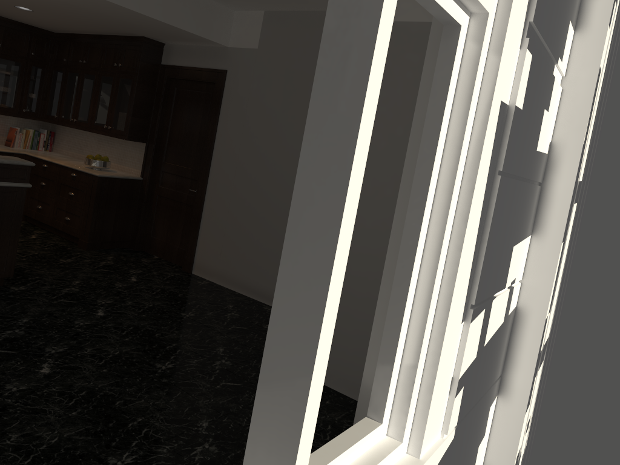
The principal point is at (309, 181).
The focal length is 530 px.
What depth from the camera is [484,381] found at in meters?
2.54

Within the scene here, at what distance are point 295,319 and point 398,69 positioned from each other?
2636 mm

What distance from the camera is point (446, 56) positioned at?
6.01 ft

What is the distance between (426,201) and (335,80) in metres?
0.73

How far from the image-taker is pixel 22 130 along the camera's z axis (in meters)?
7.52

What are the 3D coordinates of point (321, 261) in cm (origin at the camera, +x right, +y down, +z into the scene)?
(3, 19, 128)

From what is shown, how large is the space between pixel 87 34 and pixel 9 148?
190 centimetres

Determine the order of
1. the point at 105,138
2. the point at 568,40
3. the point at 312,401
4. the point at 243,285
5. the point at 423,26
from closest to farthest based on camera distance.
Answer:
1. the point at 312,401
2. the point at 568,40
3. the point at 423,26
4. the point at 243,285
5. the point at 105,138

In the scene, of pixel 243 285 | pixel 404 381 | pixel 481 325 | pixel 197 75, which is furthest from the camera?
pixel 197 75

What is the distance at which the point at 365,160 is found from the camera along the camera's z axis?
1291mm

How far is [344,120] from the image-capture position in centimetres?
126

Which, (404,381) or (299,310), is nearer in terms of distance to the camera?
(299,310)

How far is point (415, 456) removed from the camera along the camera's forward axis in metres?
1.95

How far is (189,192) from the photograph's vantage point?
634 cm

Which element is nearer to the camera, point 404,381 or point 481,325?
point 404,381

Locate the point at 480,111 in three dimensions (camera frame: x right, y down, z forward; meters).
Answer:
(0.60, -0.25, 1.89)

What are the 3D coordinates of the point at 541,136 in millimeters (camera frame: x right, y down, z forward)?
(1129, -222, 2605)

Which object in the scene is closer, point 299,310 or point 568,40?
point 299,310

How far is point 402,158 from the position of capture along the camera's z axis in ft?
11.7

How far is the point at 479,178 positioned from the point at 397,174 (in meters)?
1.67

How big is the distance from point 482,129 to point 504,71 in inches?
9.1

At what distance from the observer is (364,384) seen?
208 cm

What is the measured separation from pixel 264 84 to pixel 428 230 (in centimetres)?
403
